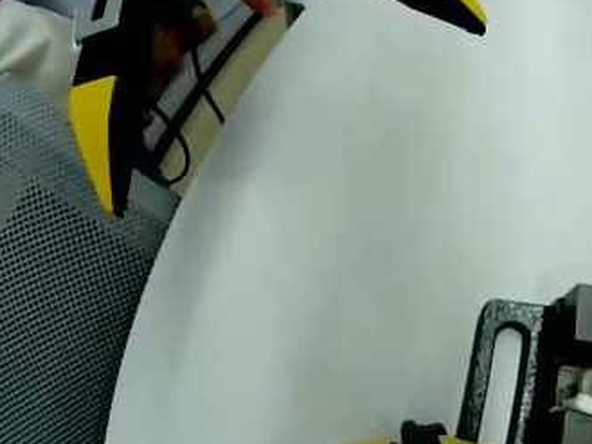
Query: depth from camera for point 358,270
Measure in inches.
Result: 6.7 inches
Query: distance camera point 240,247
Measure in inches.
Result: 8.0 inches
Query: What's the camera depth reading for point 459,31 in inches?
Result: 9.4 inches
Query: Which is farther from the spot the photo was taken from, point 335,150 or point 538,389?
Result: Point 335,150
